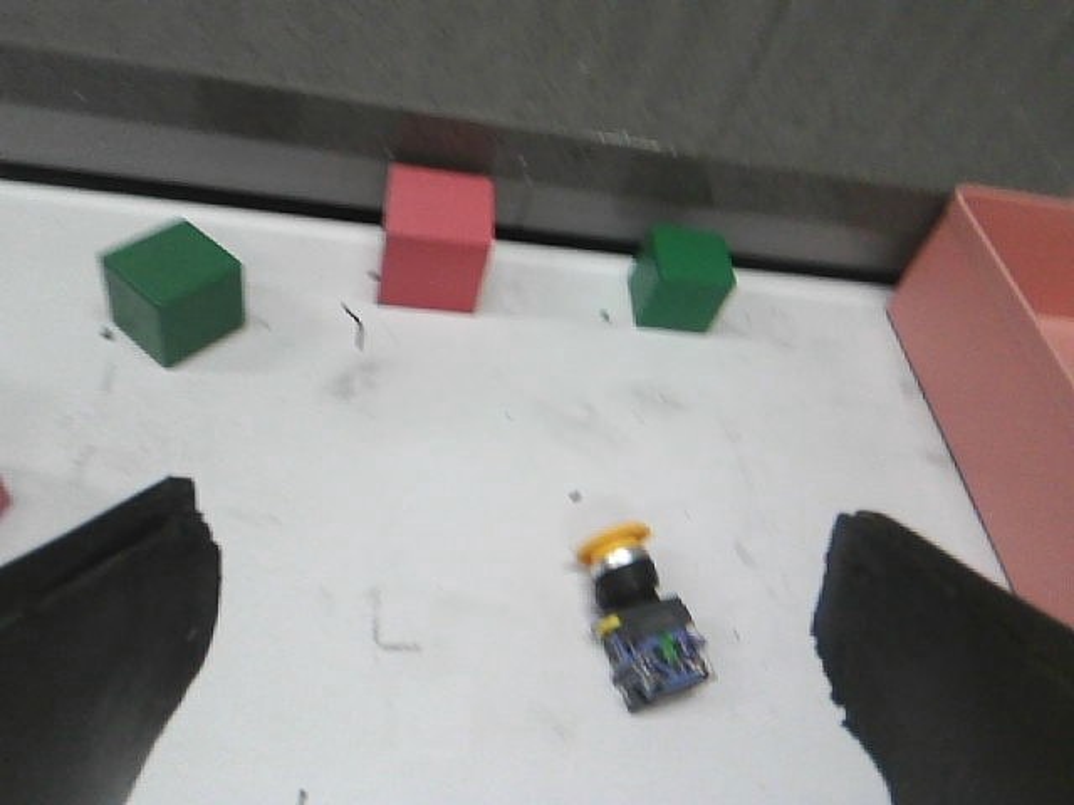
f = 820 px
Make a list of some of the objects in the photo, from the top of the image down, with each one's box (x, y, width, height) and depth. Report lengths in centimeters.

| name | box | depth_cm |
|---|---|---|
| red block | [379, 164, 116, 148] | 45.0 |
| pink box | [889, 186, 185, 440] | 47.9 |
| green cube | [101, 221, 144, 146] | 39.3 |
| green cube | [629, 225, 106, 107] | 48.4 |

